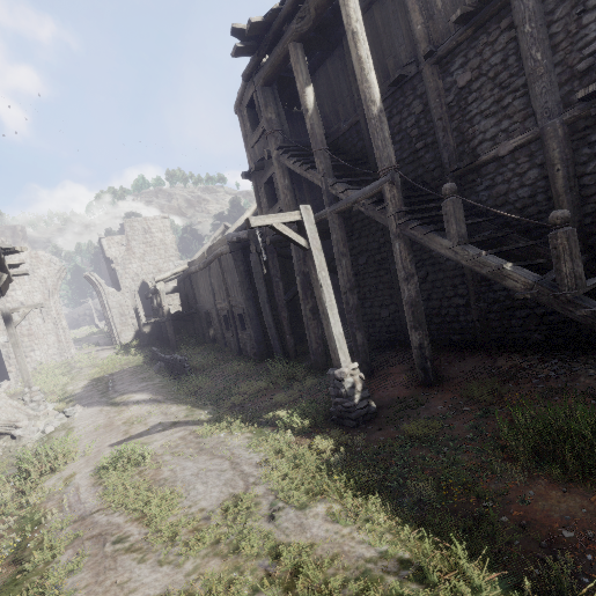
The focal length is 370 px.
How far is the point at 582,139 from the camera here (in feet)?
24.2

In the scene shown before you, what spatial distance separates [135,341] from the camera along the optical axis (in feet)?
101

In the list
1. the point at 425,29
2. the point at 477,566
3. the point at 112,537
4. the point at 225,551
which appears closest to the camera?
the point at 477,566

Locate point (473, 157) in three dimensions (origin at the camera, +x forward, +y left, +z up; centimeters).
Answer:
(913, -423, 332)

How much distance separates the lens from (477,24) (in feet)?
28.6

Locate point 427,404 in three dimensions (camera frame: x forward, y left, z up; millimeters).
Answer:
(7989, -2866, -2374)

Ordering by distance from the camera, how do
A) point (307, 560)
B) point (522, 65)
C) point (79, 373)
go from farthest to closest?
1. point (79, 373)
2. point (522, 65)
3. point (307, 560)

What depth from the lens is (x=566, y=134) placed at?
7.54 meters

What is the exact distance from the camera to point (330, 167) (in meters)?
10.9

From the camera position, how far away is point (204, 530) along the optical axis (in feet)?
16.5

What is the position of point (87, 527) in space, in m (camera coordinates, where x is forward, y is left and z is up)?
(6.00, 3.55, -3.87)

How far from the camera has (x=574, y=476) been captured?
4573mm

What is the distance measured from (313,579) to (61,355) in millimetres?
33844

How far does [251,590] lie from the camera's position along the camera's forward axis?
3.85 meters

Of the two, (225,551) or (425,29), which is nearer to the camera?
(225,551)

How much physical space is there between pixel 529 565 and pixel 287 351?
39.4ft

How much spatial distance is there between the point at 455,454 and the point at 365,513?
1939 mm

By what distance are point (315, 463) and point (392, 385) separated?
3.93 metres

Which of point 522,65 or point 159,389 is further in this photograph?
point 159,389

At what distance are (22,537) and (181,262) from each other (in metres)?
32.3

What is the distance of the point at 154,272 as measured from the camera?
117 ft

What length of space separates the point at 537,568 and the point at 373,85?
9.36 metres

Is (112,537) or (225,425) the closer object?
(112,537)
